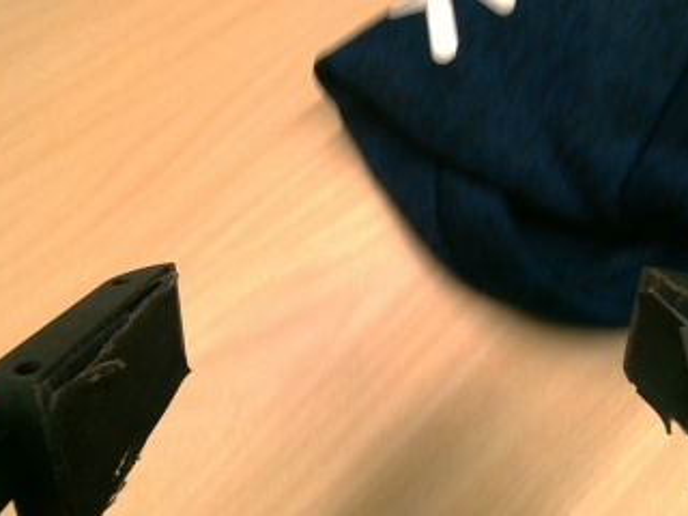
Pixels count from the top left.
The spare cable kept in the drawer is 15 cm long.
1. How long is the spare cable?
The spare cable is 15 cm long.
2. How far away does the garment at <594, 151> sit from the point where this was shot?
~16.3 cm.
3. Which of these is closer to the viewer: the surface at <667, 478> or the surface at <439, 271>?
The surface at <667, 478>.
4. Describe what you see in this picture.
A dark blue piece of fabric with some white marks or strips at the top lies on a light wood-grain surface, with the worn black jaws of a gripper at the left and right edges.
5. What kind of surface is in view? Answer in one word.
Wood.
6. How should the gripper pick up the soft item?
Pinch a fold or edge of the fabric between the jaws and lift it slowly.
